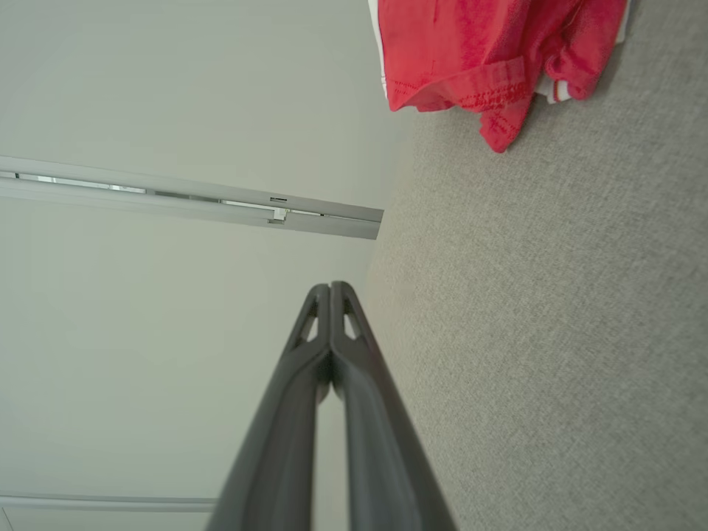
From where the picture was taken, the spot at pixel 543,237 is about 6.7 inches away.
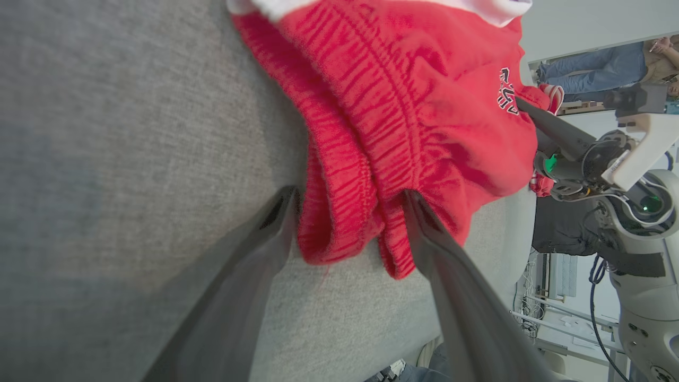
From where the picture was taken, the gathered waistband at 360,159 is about 3.5 inches away.
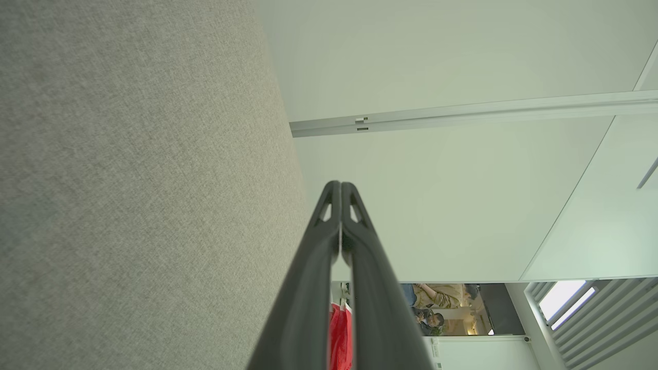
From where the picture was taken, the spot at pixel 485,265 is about 41.1 inches away.
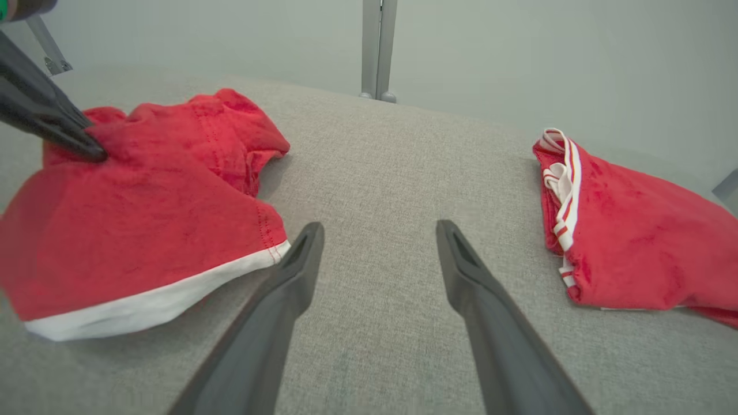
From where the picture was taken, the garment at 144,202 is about 5.9 inches away.
